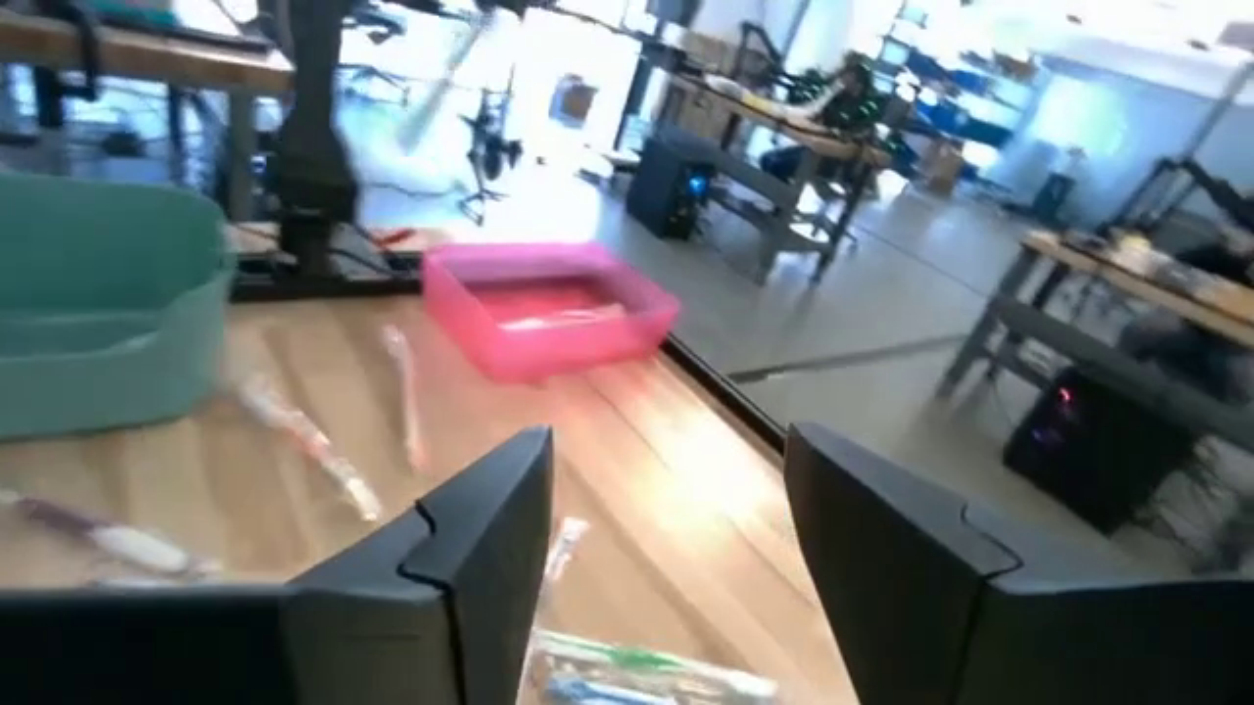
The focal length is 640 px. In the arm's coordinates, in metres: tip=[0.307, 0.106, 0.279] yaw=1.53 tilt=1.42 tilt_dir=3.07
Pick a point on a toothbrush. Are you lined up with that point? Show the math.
Toothbrush: pixel (120, 539)
Spot straight below the gripper: below the image
Offset right in the image ≈ -0.253 m
Offset up in the image ≈ 0.180 m
Image right, in the arm's axes = (cos(yaw), sin(yaw)) = (cos(1.53), sin(1.53)) = (0.041, 0.999)
Image up, in the arm's axes = (-sin(yaw), cos(yaw)) = (-0.999, 0.041)
Move = offset right × image right + offset up × image up = -0.253 × (0.041, 0.999) + 0.180 × (-0.999, 0.041) = (-0.190, -0.245) m
New position = tip + move = (0.307, 0.106) + (-0.190, -0.245) = (0.117, -0.139) m
Distance to move = √((-0.190)² + (-0.245)²) = 0.310 m
Lined up (within 0.02 m)? 0.310 ≥ 0.02, so no
